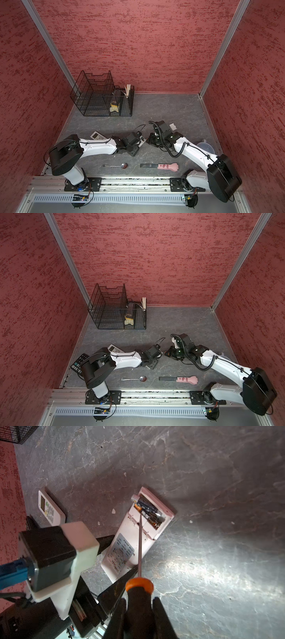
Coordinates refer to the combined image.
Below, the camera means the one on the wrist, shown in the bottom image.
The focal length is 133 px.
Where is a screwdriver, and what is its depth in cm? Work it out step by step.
Location: (139, 584)
Opposite edges: (126, 581), (152, 583)
Span in pixels = √((152 − 126)² + (583 − 581)²) = 26 px
Physical span ≈ 1.8 cm
Depth = focal length × physical span / span in pixels = 133 × 1.8 / 26 = 9.2 cm
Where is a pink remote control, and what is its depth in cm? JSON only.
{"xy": [128, 531], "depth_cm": 18.6}
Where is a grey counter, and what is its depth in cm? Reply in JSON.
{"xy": [236, 507], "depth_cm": 12.3}
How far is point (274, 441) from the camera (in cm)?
10.2
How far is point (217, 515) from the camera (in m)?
0.133
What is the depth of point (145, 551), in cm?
17.9
